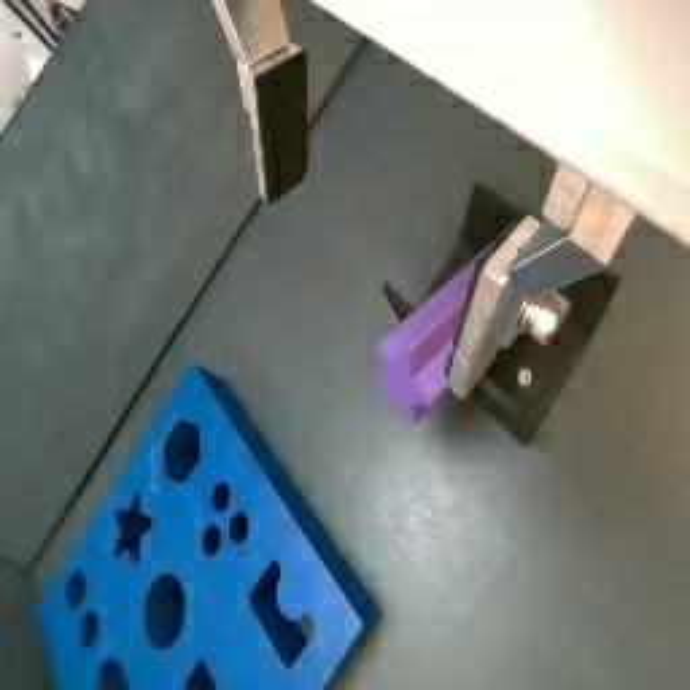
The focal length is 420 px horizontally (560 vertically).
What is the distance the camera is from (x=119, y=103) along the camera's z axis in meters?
0.416

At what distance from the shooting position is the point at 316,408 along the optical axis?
15.36 inches

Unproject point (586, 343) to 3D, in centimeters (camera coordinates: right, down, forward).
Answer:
(18.6, -0.3, 31.2)

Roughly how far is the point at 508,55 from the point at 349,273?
0.345 meters

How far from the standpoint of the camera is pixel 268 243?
0.457 meters

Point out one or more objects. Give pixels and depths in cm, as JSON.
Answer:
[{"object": "board", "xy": [195, 559], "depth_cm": 34.3}]

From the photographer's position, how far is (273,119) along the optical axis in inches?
5.23

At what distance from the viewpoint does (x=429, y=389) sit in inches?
9.40

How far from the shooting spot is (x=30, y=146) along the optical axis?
40.3 cm

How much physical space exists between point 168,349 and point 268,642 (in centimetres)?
27.2

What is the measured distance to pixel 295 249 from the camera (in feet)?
1.450

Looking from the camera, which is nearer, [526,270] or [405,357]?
[526,270]

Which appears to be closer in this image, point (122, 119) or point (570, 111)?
point (570, 111)

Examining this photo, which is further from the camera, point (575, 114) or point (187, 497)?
point (187, 497)

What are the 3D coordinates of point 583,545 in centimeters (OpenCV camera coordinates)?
(17.1, 10.3, 28.9)

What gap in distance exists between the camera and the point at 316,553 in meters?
0.309

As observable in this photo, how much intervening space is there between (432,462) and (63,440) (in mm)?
394

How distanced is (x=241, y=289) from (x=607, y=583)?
0.374m
